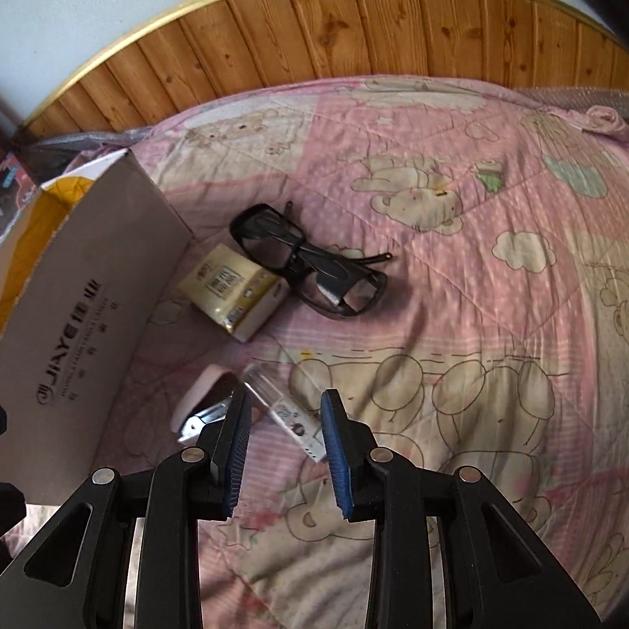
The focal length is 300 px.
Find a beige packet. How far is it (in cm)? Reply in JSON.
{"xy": [227, 285], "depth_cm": 21.5}
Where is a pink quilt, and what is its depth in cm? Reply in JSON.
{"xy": [515, 346], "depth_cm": 15.7}
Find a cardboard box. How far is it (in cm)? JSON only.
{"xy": [68, 335], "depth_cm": 18.2}
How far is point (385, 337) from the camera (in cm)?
19.0
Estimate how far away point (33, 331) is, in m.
0.154
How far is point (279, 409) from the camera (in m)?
0.184
